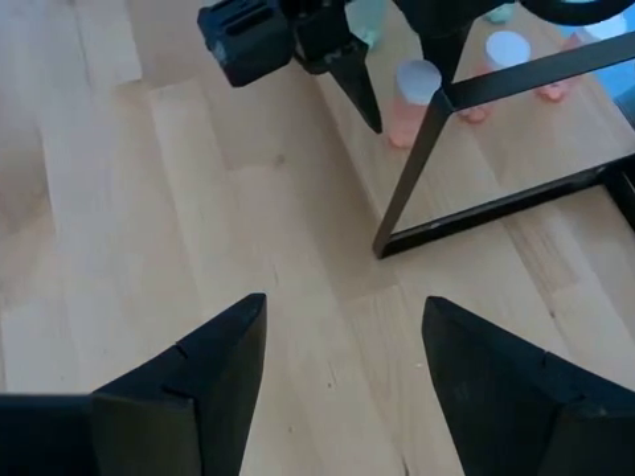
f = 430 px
**Question:** check: width of the white cap located at (417,74) < 0.048 m? (yes/no)
**Answer:** yes

**Question:** What is the Euclidean distance between the black frame rail located at (470,93) and the white cap located at (417,74)? A rough figure will do. Answer in a sentence.
**Answer:** The direct distance between the black frame rail located at (470,93) and the white cap located at (417,74) works out to 0.10 m.

**Question:** Out of the white cap located at (417,74) and the black frame rail, which one is the farther away? Answer in a sentence.
**Answer:** From the camera's viewpoint, the farther of the white cap located at (417,74) and the black frame rail is the white cap.

